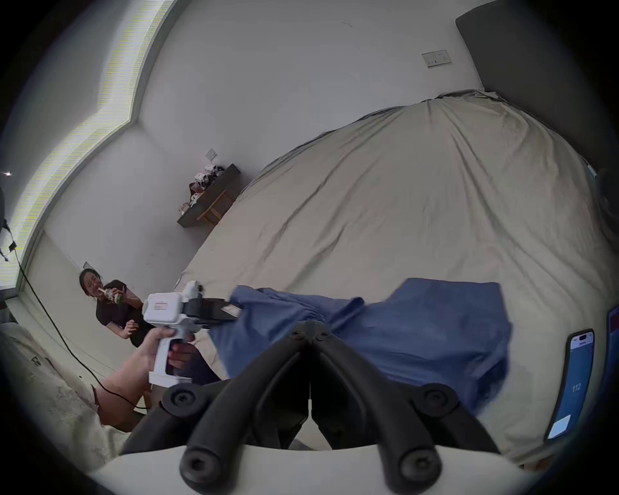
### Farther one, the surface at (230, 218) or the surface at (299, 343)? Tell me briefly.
It would be the surface at (230, 218).

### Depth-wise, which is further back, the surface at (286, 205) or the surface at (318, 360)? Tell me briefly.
The surface at (286, 205) is more distant.

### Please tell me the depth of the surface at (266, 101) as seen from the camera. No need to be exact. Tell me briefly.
Maybe 110 cm.

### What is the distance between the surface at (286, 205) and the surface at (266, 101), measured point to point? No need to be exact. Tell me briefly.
Best guess: 107 cm.

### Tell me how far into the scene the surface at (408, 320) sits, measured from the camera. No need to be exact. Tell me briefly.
It's roughly 22 cm from the lens.

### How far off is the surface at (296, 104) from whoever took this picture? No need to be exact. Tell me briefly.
Depth: 108 cm.

